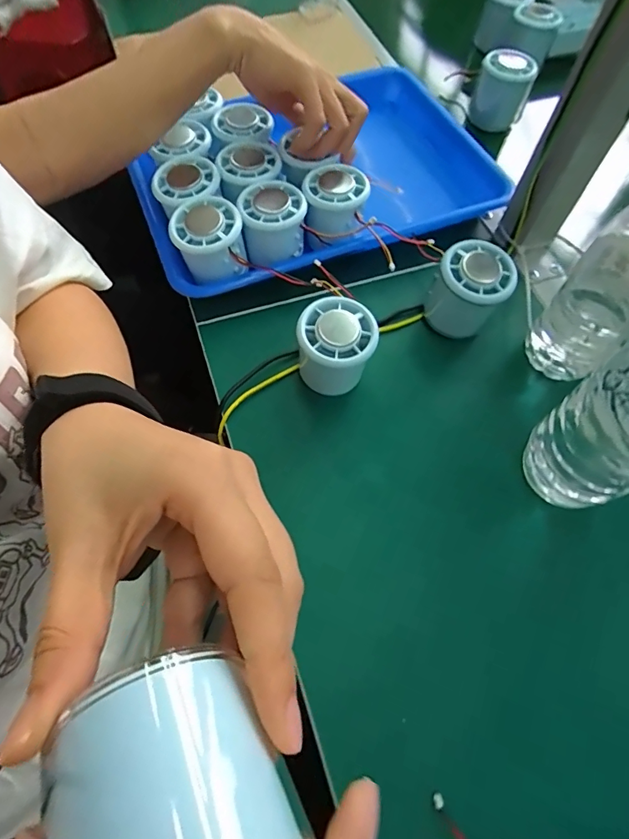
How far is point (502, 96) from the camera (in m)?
0.472
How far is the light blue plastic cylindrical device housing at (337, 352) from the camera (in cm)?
33.5
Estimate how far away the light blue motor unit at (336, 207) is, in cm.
38.5
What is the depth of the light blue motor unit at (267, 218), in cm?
38.2
